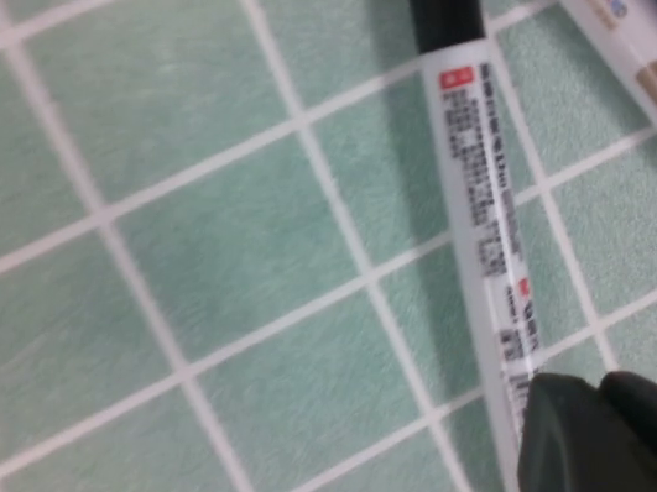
What's the distance between the spot at (58, 398) and the spot at (256, 477)?
(A) 1.8 in
(B) 3.9 in
(C) 0.8 in
(D) 0.4 in
(A) 1.8 in
What's the distance between the spot at (480, 408) and the spot at (304, 281)?
(A) 2.1 in
(B) 4.1 in
(A) 2.1 in
What's the distance between the spot at (624, 72) and the spot at (328, 53)?
(A) 2.5 in
(B) 1.2 in
(C) 0.6 in
(D) 5.0 in
(A) 2.5 in
distance camera the spot at (256, 477)
(A) 4.0 in
(B) 6.5 in
(B) 6.5 in
How far off is the spot at (233, 218) from whoever took this picture?
(A) 18.8 in
(B) 6.2 in
(C) 3.5 in
(D) 10.7 in
(B) 6.2 in
depth from camera for the spot at (328, 53)
(A) 6.2 in
(B) 27.1 in
(C) 3.0 in
(D) 13.0 in
(A) 6.2 in
How far does the camera sit from the spot at (58, 398)?
(A) 6.0 in
(B) 8.5 in
(A) 6.0 in
